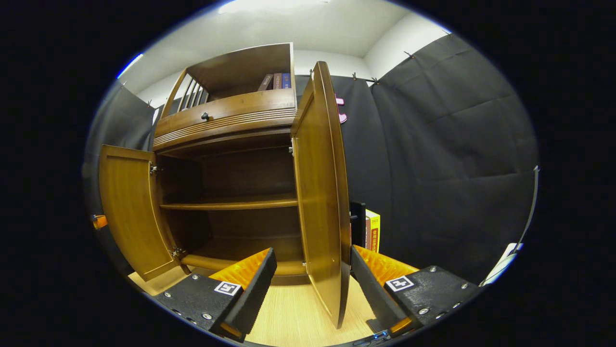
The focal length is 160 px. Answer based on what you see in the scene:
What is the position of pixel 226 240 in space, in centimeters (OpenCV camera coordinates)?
(-43.3, 38.0, 66.7)

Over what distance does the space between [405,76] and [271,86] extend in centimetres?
93.8

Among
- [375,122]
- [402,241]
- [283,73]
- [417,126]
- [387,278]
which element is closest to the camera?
[387,278]

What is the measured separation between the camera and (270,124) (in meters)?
0.414

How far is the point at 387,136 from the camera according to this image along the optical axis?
3.293 ft

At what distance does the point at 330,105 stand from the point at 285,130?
1.046 feet

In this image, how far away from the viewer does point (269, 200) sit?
45.3 cm

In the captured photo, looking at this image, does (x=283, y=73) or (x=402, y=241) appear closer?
(x=283, y=73)

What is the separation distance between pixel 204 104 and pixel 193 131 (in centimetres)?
12.4

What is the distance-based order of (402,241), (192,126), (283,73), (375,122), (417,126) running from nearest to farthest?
(192,126) → (283,73) → (417,126) → (402,241) → (375,122)

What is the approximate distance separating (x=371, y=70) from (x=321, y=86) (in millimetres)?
2185

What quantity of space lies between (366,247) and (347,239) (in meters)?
0.440

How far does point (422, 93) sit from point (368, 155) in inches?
25.21

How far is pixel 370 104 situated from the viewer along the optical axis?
1029 mm

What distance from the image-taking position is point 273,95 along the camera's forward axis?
0.426 metres

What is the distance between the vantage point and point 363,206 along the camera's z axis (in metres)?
0.172

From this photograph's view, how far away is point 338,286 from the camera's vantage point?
142 millimetres

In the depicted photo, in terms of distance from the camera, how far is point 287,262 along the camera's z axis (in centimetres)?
49.3

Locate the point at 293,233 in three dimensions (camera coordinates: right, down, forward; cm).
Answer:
(-7.6, 32.1, 72.7)

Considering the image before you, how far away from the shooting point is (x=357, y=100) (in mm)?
1029

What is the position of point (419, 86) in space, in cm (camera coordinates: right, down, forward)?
(71.9, -66.2, 63.3)

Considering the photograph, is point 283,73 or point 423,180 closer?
point 283,73

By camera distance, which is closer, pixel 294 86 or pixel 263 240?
pixel 294 86
